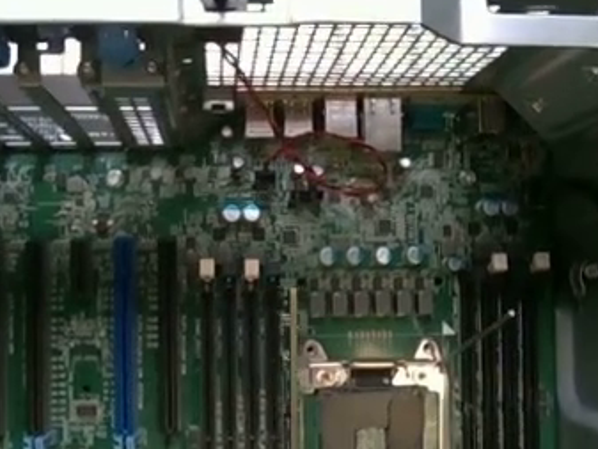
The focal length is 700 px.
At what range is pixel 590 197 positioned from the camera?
0.315m

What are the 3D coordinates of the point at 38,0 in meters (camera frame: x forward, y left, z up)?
(0.181, 0.068, 0.059)

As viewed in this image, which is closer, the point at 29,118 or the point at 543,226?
the point at 29,118

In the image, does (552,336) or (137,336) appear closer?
(137,336)

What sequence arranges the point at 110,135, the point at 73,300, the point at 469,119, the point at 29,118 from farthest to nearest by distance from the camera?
1. the point at 469,119
2. the point at 73,300
3. the point at 110,135
4. the point at 29,118

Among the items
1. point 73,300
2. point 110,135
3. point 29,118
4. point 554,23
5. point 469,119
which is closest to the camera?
point 554,23

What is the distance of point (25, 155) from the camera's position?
326 mm

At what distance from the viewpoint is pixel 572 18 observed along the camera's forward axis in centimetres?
21.6

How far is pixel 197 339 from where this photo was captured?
1.076 feet

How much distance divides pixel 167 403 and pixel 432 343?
0.129 m

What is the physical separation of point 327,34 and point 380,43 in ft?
0.069

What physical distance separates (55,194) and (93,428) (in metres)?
0.113

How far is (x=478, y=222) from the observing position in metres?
0.349

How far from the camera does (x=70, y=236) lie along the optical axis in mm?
325

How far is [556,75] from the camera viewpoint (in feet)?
0.839

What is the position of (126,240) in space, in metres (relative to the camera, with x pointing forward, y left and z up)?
(0.324, 0.081, -0.008)

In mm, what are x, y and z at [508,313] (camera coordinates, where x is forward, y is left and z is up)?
(343, -101, -43)

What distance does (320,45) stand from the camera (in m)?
0.224

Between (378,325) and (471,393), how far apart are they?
0.180ft

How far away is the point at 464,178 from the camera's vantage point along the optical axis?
0.349m

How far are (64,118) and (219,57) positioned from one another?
65 millimetres

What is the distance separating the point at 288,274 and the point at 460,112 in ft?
0.371

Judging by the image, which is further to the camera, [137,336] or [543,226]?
[543,226]
